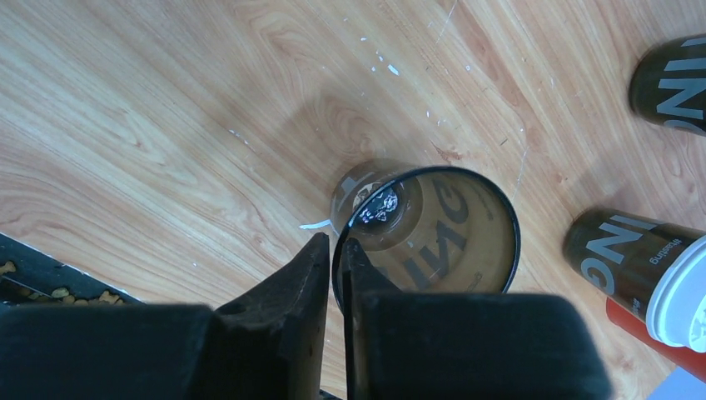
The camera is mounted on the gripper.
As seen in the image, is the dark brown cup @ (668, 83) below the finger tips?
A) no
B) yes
A) no
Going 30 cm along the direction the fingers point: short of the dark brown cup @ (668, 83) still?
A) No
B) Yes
A) No
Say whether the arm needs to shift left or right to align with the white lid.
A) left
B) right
B) right
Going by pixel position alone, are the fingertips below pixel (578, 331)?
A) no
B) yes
A) no
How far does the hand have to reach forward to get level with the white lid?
0.6 cm
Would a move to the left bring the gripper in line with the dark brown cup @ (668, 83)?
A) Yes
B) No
B) No
